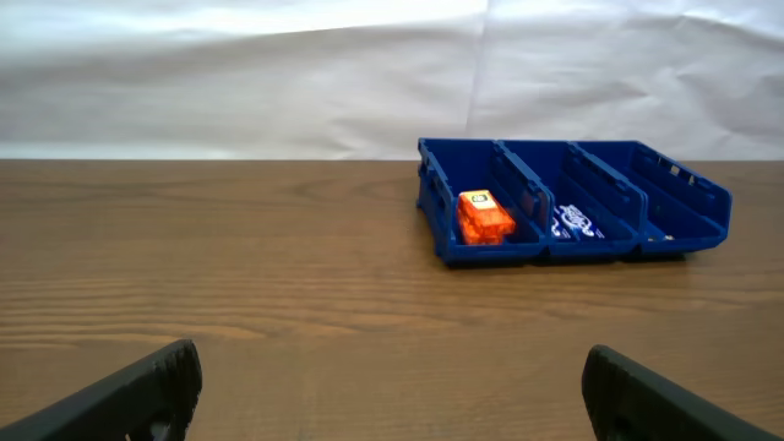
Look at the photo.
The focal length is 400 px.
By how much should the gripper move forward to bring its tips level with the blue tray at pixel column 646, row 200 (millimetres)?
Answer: 296
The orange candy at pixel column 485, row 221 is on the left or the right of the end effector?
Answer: right
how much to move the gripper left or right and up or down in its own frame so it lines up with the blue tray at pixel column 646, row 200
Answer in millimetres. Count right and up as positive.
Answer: 236, -78
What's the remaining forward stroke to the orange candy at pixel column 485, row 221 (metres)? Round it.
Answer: 0.29
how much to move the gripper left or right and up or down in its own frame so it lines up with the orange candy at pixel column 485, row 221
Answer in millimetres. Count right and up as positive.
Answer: 83, -103
